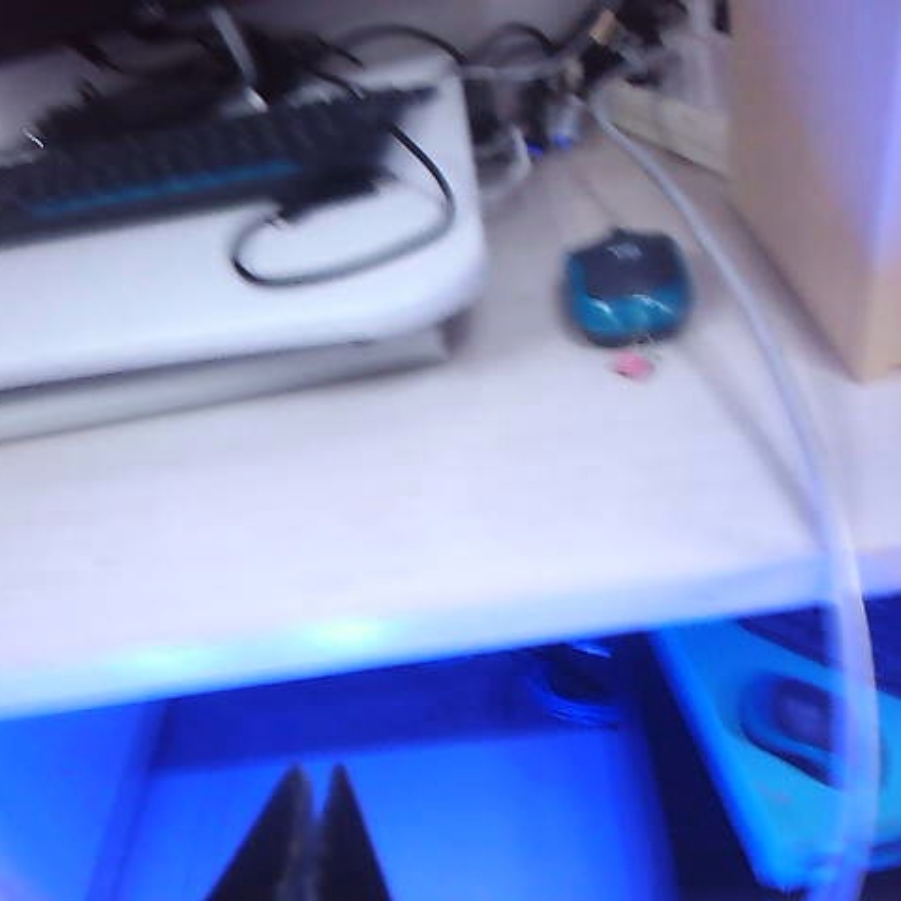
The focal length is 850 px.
- Do you know how wide the blue mouse seen at column 627, row 280 is?
- 5.5 cm
- What's the distance to the black keyboard seen at column 290, row 154 from the camera position?
- 50.1 cm
- Check which of the blue mouse seen at column 627, row 280 and the white platform seen at column 494, row 498 is farther from the camera.
- the blue mouse
